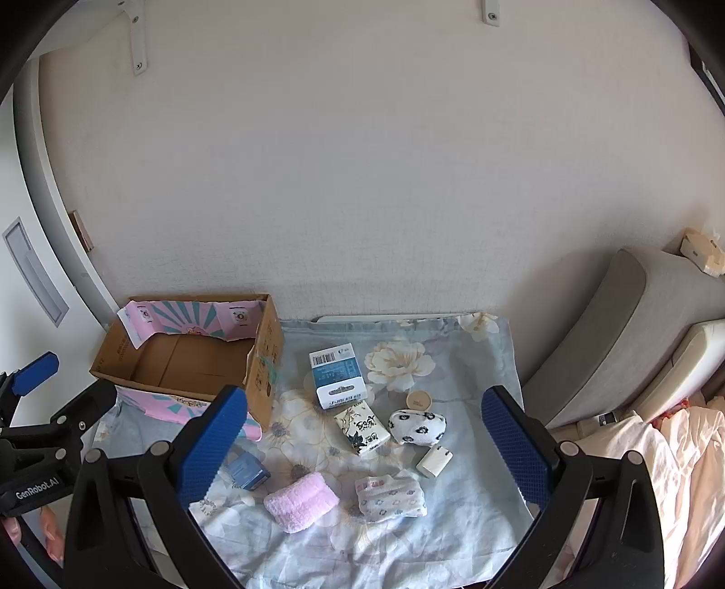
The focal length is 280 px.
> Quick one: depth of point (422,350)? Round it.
0.41 m.
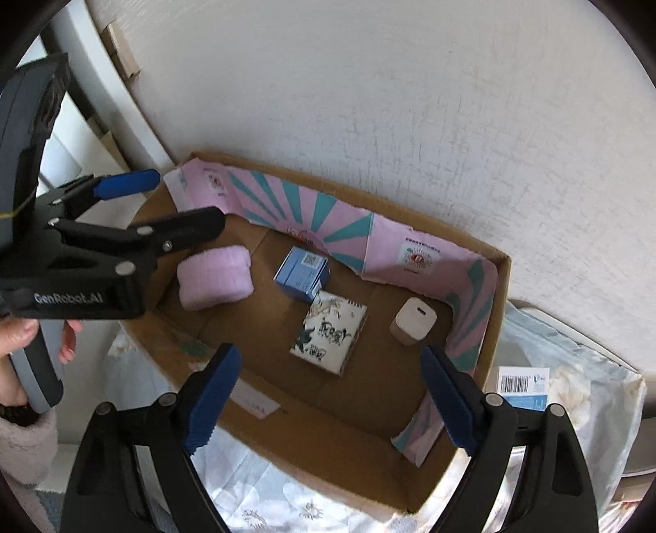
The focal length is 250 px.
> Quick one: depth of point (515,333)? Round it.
0.20 m.
